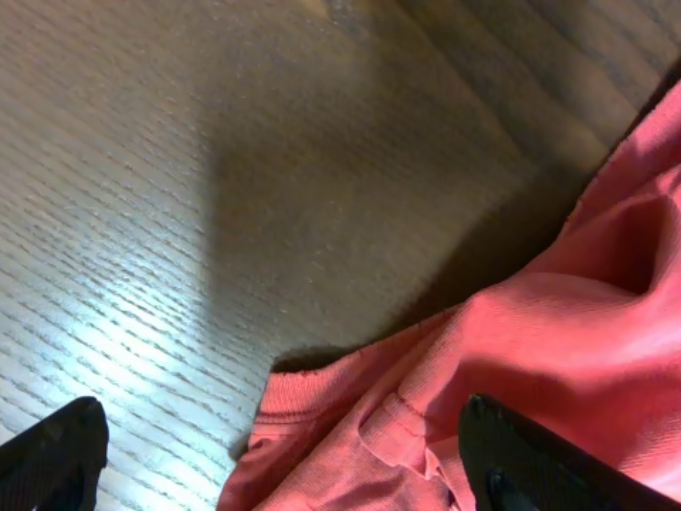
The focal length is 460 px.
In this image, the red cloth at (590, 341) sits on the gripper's right.
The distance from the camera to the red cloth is 138 mm.
